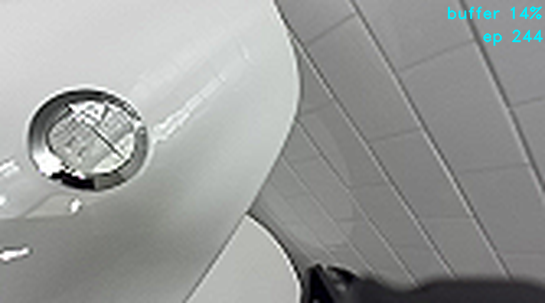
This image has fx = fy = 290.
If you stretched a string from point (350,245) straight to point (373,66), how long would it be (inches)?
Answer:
Around 16.1 in.
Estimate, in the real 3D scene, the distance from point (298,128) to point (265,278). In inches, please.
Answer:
About 16.2 in, straight-line.
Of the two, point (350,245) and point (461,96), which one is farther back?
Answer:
point (350,245)
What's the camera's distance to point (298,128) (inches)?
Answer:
It's 17.6 in away.
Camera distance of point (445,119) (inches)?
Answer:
12.8 in.
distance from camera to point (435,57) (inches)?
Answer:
Approximately 11.4 in.
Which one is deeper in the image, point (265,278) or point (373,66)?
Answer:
Point (265,278) is the farther one.
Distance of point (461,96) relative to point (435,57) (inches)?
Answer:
Around 2.0 in.
